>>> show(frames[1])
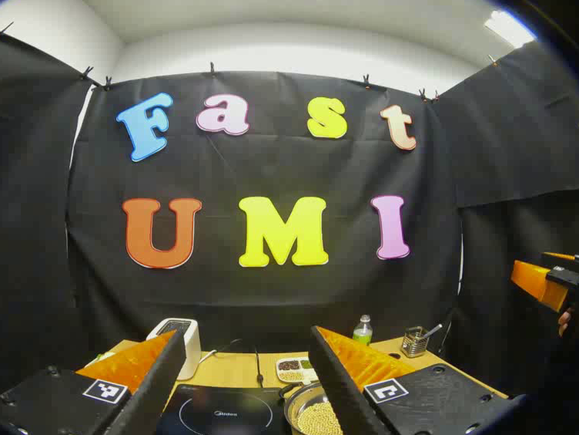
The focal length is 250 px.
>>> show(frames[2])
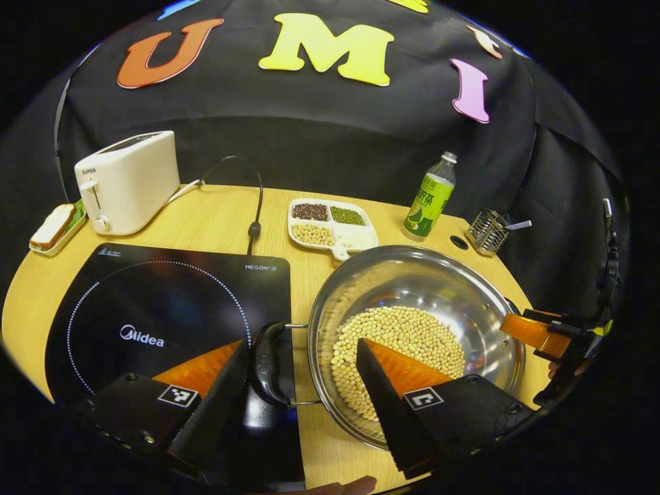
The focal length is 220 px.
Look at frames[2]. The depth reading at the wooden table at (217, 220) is 32.4 cm.
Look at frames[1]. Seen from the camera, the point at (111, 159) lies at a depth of 79.3 cm.
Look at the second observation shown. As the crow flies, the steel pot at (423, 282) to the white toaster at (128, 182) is 42.2 cm.
